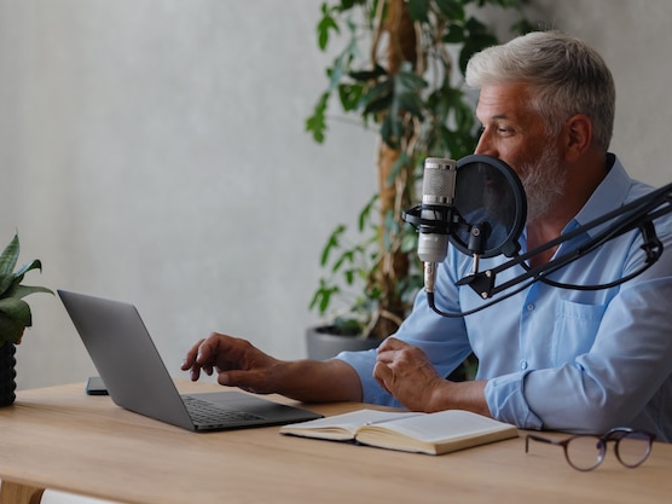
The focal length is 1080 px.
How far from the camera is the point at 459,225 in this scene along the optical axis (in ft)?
5.07

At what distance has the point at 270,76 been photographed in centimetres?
416

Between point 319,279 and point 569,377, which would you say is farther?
point 319,279

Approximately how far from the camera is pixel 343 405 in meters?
1.92

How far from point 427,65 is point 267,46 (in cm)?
78

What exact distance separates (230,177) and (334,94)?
0.54 meters

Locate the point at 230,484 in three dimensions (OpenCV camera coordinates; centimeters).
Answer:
(-13, 28, 129)

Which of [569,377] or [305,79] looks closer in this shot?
[569,377]

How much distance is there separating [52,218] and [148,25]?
0.96 metres

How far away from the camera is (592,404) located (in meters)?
1.66

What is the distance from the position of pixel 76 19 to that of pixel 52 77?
278 mm

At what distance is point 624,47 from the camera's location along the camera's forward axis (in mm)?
3559

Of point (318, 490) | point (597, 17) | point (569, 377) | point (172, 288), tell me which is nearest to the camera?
point (318, 490)

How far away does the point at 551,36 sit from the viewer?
6.47 ft

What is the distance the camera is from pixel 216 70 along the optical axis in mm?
4261

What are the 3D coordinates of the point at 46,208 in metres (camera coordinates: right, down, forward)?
(-1.27, -0.19, 4.71)

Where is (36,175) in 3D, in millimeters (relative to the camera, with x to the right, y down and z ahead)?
(-1311, -334, 4710)

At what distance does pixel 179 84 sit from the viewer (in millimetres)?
4345

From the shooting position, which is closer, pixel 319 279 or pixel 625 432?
pixel 625 432

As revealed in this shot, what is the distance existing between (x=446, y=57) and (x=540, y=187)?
5.73 feet

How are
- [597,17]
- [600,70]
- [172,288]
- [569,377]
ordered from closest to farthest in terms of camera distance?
[569,377], [600,70], [597,17], [172,288]

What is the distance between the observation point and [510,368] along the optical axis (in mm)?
2044

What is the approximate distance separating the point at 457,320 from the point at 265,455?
2.55ft
